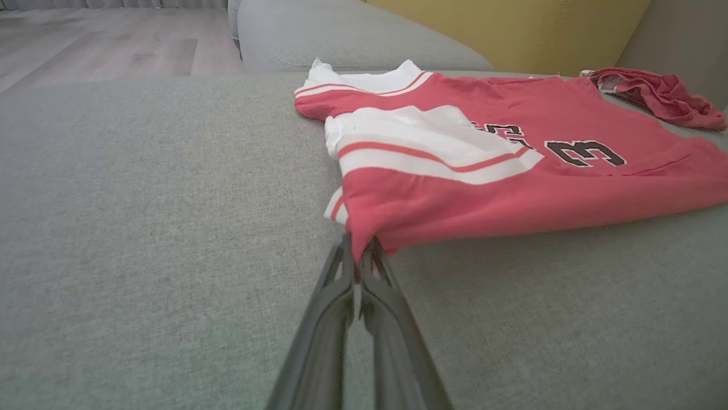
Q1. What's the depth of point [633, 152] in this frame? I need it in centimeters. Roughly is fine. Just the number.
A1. 28

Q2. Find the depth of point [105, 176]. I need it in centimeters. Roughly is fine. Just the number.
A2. 18

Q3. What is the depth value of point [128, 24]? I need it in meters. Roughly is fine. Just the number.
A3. 2.10

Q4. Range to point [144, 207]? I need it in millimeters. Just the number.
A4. 162

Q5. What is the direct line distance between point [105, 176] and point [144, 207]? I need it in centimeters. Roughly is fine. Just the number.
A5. 5

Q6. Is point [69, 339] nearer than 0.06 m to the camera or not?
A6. No

